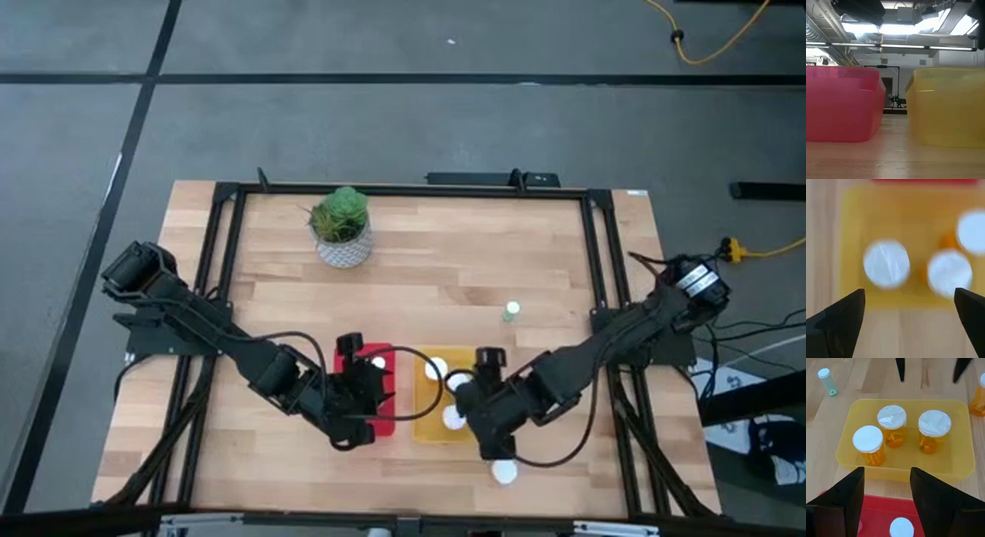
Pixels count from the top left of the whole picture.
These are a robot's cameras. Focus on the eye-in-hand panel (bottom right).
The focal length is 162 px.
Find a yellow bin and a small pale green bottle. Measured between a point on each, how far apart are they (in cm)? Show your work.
Yellow bin: pixel (960, 465), depth ~ 24.4 cm
Small pale green bottle: pixel (827, 382), depth ~ 36.5 cm
Gap in the image plane ~ 29.7 cm
Depth gap = 36.5 - 24.4 = 12.1 cm
Total distance = sqrt(gap in the image plane**2 + depth gap**2) = sqrt(29.7**2 + 12.1**2) = 32.1 cm
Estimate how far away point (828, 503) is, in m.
0.061
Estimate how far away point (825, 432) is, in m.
0.350
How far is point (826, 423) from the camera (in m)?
0.363
